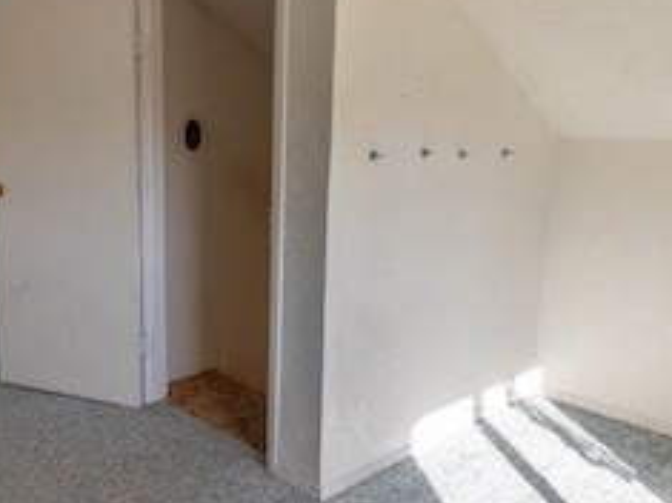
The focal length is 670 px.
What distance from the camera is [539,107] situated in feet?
9.61

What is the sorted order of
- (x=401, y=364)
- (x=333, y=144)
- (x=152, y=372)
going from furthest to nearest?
1. (x=152, y=372)
2. (x=401, y=364)
3. (x=333, y=144)

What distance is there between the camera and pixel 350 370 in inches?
91.0

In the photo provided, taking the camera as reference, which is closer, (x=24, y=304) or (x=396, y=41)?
(x=396, y=41)

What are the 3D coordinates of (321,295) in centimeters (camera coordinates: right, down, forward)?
(-5, 15, 221)

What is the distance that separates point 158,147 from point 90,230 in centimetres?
48

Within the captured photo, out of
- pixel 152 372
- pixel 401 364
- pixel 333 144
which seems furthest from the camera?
pixel 152 372

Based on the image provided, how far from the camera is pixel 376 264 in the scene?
7.67 feet

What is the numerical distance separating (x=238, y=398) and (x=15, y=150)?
1.54 metres

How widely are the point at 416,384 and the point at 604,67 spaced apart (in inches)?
54.1

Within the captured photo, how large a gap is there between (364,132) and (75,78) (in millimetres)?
1429

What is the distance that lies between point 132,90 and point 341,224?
121cm

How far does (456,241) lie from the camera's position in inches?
104

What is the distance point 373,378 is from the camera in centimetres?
240

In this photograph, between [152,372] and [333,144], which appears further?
[152,372]

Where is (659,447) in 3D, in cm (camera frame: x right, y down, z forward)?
(132, 81, 272)

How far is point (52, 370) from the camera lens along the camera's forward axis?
313 cm

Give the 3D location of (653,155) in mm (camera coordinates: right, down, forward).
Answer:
(1324, -393, 2825)

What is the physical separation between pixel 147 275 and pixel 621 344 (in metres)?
2.13

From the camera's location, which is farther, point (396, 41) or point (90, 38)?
point (90, 38)

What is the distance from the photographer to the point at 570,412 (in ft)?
10.0

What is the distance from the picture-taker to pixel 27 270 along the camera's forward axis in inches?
123

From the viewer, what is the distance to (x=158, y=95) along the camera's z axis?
2.90 meters
